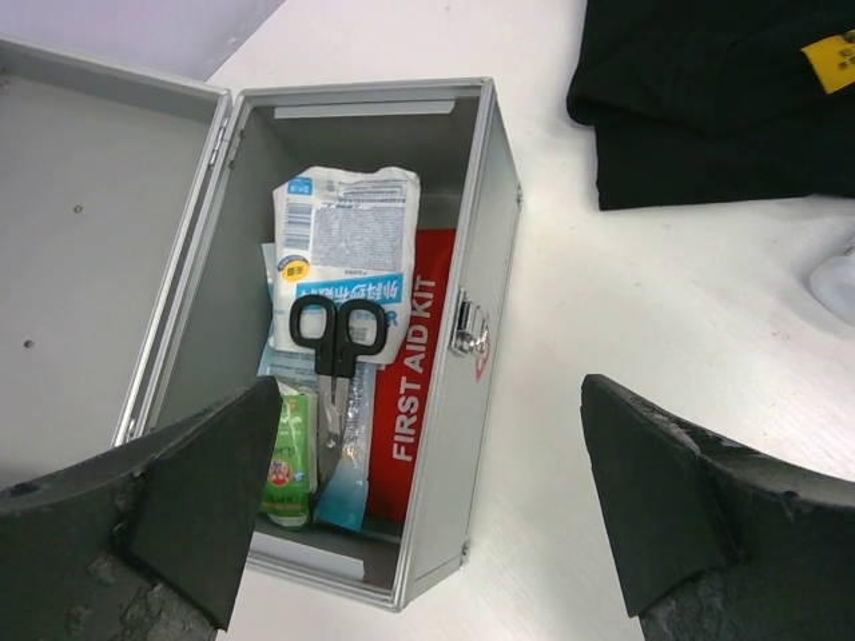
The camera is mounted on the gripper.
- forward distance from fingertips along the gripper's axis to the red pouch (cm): 9
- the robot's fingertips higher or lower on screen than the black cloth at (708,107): lower
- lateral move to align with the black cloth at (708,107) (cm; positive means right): 17
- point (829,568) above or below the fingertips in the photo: below
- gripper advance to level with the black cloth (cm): 22
